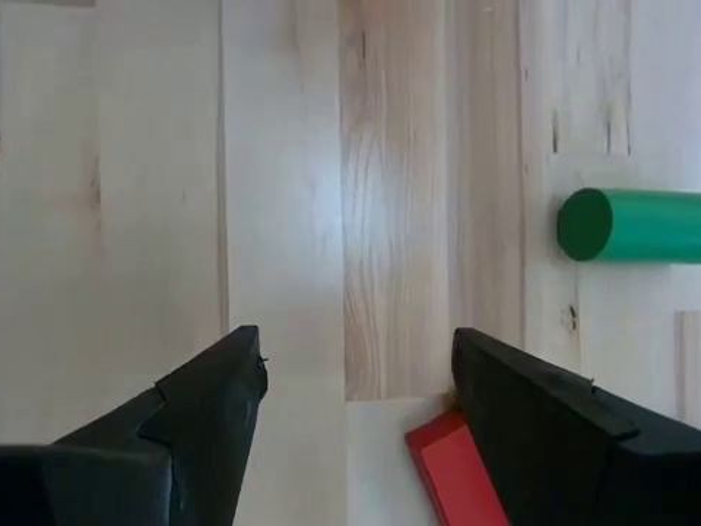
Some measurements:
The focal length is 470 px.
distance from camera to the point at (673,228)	0.19 meters
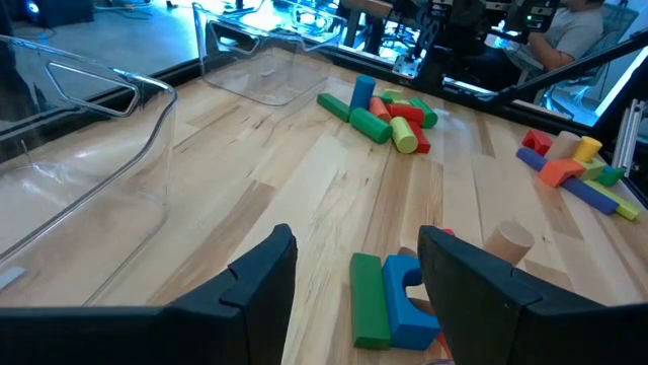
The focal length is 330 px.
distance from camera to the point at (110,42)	2.73 meters
